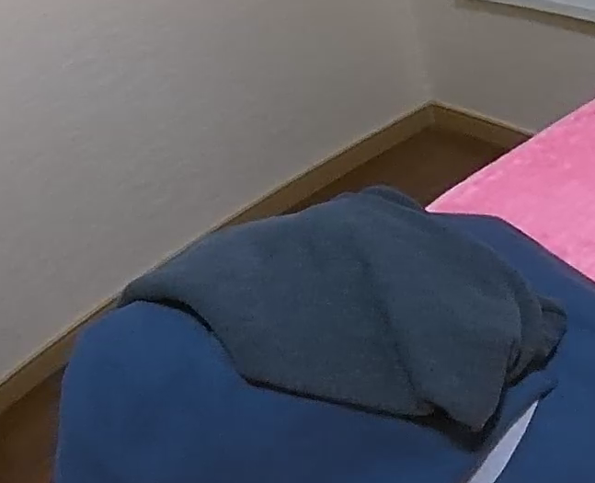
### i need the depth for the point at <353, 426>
Looks like 46.8 cm.

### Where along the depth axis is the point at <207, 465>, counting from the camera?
Close to 47.3 cm.

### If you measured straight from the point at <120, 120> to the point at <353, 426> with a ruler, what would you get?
~149.4 cm

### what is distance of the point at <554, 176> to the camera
Around 90.0 cm.

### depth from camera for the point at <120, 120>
I'd estimate 179.5 cm.

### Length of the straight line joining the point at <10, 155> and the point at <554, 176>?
I get 132.9 cm.

